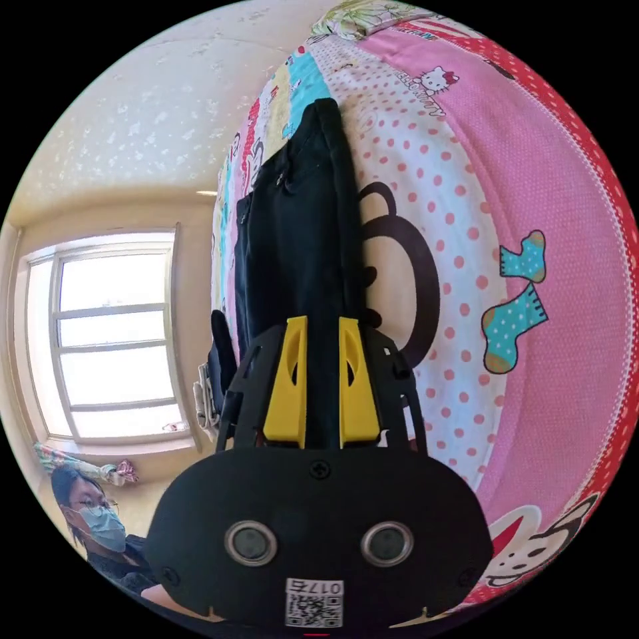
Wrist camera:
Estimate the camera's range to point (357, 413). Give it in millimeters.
66
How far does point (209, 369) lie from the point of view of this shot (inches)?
23.3
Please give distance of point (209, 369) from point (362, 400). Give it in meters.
0.677
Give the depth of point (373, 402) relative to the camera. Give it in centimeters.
7.0
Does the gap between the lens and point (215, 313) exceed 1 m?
No
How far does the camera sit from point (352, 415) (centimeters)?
6.6
